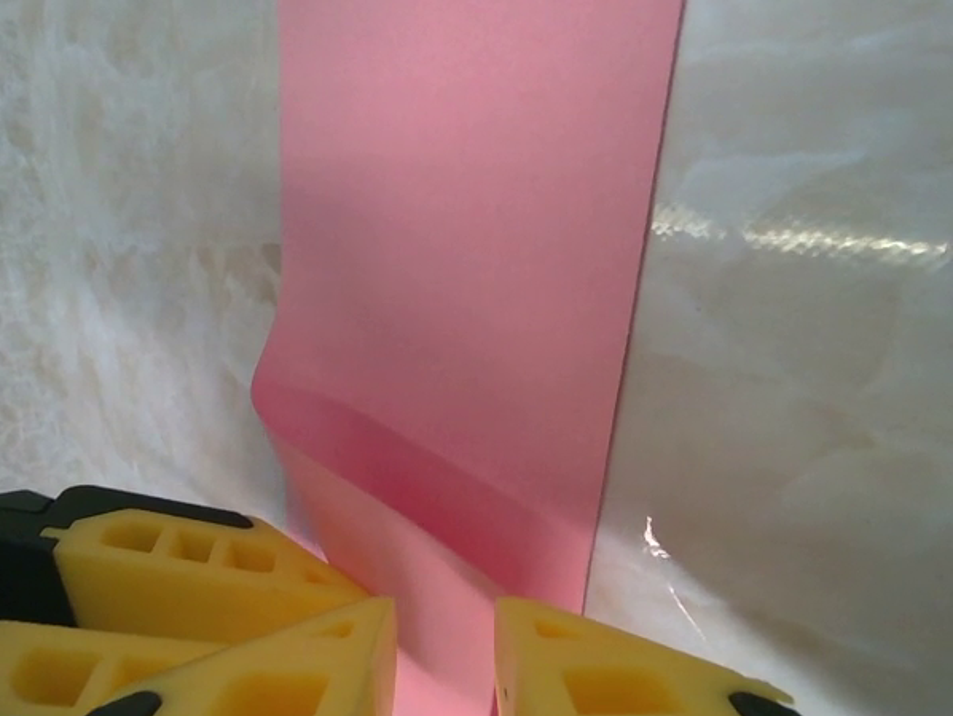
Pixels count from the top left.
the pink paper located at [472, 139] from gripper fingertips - 8 cm
